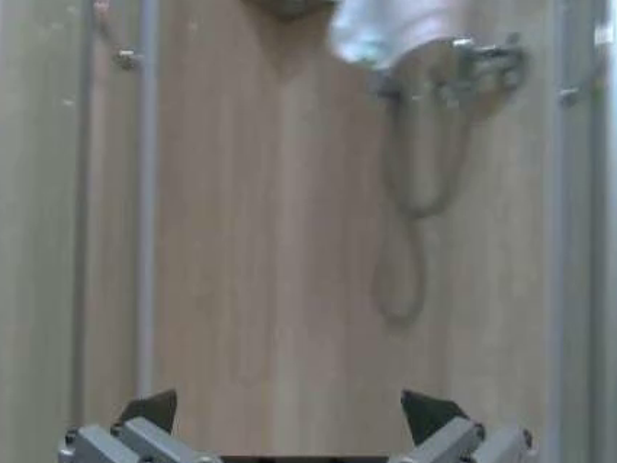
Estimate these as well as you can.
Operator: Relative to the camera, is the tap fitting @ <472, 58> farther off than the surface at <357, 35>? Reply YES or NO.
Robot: YES
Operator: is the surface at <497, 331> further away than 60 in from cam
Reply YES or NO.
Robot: NO
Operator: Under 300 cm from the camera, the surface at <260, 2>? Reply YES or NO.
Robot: YES
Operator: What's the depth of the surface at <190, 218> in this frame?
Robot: 118.9 cm
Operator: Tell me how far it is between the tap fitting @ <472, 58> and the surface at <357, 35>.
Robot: 76.8 cm
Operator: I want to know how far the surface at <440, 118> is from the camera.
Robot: 116.7 cm
